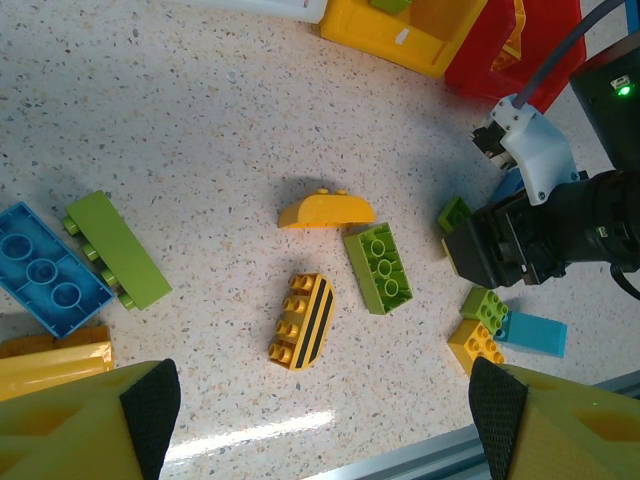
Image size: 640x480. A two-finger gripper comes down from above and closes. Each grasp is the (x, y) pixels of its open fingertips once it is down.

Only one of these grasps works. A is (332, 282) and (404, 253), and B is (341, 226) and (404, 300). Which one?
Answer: A

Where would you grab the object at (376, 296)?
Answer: [[335, 289], [402, 248]]

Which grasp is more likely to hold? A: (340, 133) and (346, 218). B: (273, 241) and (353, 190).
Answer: B

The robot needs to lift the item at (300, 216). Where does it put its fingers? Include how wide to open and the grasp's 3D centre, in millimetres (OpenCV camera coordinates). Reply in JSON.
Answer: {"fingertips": [[318, 181], [322, 242]], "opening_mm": 45, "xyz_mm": [0, -21, 288]}

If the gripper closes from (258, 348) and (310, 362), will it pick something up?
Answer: Yes

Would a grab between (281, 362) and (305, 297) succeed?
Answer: No

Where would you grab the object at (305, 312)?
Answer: [[251, 296], [344, 307]]

